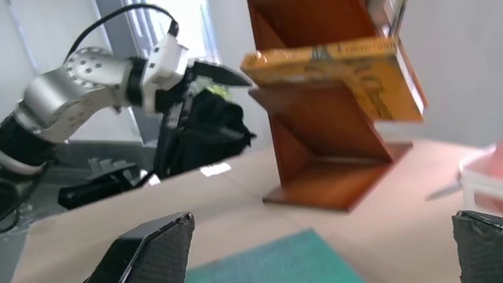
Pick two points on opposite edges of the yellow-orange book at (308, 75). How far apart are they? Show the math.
Actual size ≈ 22.1 cm
Edges: (246, 74), (416, 79)
Size in the image = √((416 − 246)² + (79 − 74)²) = 170 px
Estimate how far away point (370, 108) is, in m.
0.525
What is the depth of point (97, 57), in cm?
42.6
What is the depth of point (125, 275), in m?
0.067
